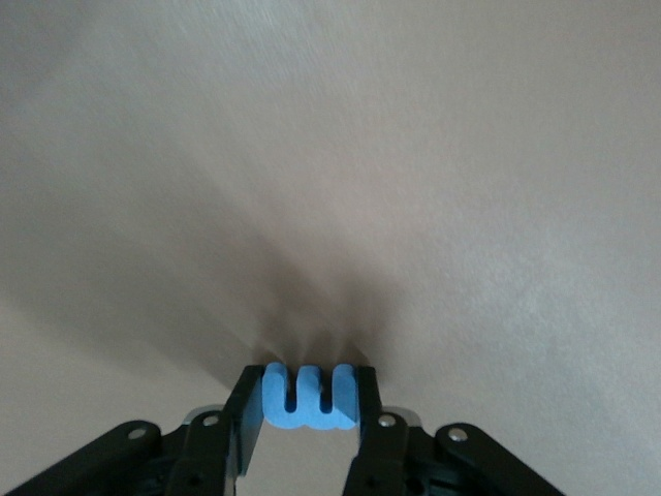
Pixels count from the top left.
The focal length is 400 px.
### What's the length of the vector from the blue letter seen at (308, 395) to point (119, 32)?
~142 mm

### What's the length of the vector from point (419, 99) to point (116, 293)?
~133 mm

### What's the length of the vector from point (416, 245) to point (631, 88)?
~88 mm

### What's the length of the vector from point (118, 365) to point (166, 253)?
~52 mm

### From this vantage point, how far off is the blue letter seen at (308, 395)?
Around 149 mm.

### Could you check which is nearer to the camera, point (118, 365) or point (419, 99)?
Point (419, 99) is closer to the camera.

